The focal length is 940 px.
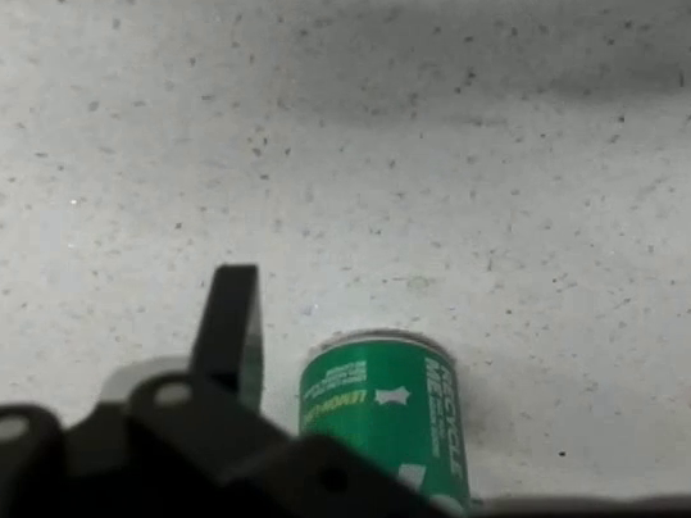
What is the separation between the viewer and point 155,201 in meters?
0.278

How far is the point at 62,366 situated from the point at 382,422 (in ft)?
0.400

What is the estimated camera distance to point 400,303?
1.042ft

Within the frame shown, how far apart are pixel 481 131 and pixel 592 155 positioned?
3.4 cm

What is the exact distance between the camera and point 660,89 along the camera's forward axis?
249 mm

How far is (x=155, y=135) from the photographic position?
0.844 ft

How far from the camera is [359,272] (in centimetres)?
30.5

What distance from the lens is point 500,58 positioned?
9.42 inches

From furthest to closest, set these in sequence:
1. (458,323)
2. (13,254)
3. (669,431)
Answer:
1. (669,431)
2. (458,323)
3. (13,254)

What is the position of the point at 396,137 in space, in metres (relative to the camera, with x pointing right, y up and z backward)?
(0.014, 0.034, -0.260)

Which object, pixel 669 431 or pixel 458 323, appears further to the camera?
pixel 669 431

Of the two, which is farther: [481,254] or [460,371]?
[460,371]

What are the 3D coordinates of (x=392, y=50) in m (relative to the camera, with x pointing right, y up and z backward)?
(0.012, 0.054, -0.237)

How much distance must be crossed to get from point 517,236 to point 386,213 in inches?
1.67

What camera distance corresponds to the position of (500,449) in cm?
39.4

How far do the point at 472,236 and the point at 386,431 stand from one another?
68 mm

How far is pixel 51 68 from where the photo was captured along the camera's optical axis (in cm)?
23.9

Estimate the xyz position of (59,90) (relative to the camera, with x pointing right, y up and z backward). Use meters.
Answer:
(-0.076, 0.045, -0.245)

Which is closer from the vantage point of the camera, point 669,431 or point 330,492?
point 330,492

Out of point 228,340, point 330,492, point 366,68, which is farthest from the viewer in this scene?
point 366,68

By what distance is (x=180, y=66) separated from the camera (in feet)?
0.785

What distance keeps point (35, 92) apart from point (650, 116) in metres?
0.167

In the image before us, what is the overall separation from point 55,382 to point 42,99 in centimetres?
13.9
